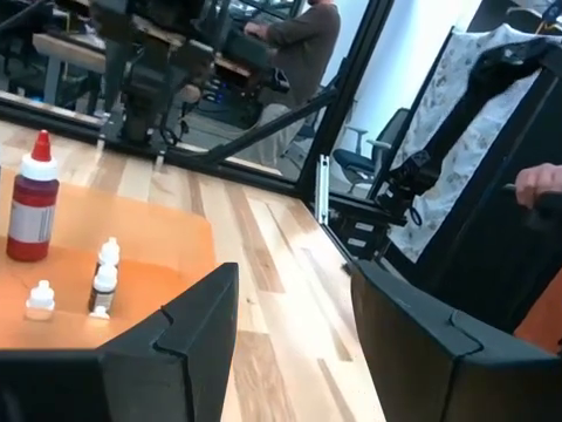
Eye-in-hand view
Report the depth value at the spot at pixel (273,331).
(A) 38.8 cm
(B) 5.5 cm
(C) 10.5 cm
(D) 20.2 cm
A
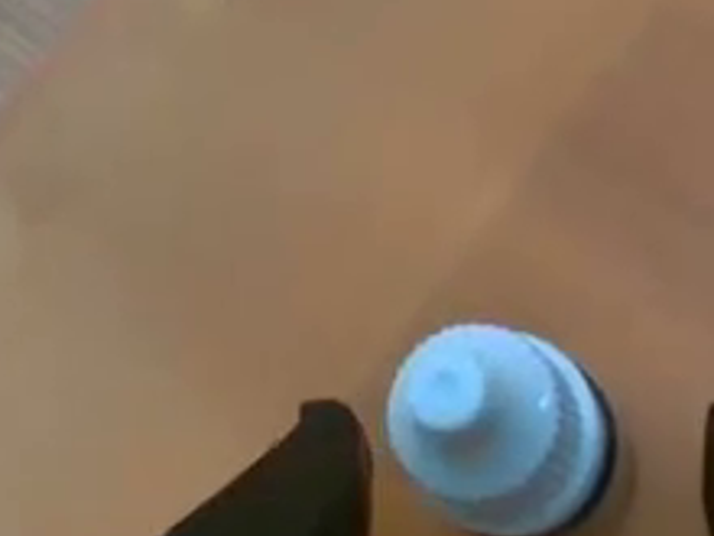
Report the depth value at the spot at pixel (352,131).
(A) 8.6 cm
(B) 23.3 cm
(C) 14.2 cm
C
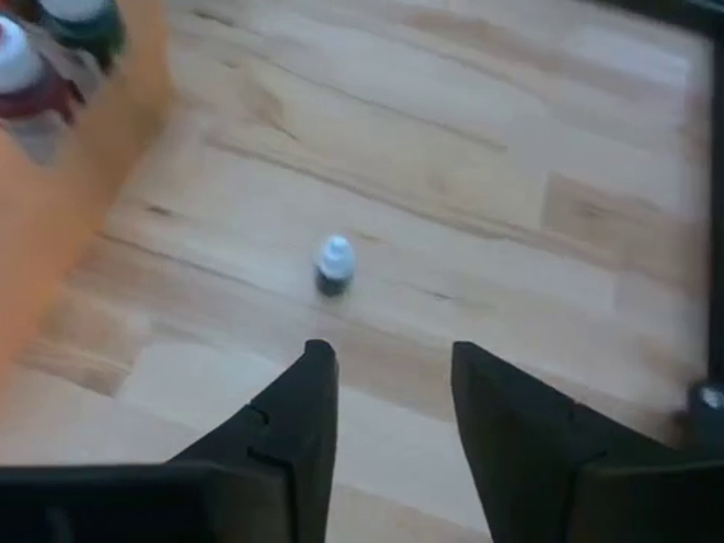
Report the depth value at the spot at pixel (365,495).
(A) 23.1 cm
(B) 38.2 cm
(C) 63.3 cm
A
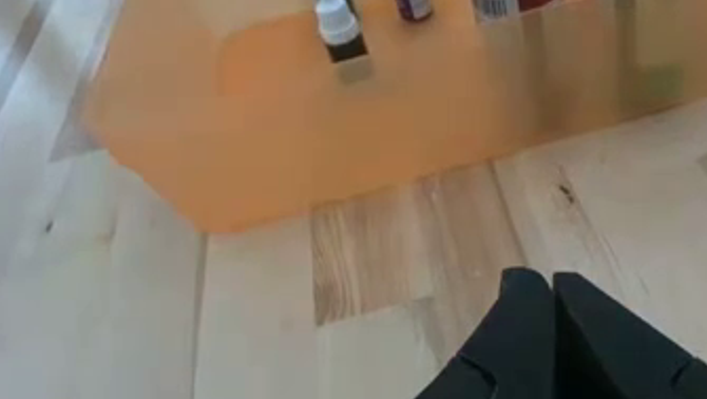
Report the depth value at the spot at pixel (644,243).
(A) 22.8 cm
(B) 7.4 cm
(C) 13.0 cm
A
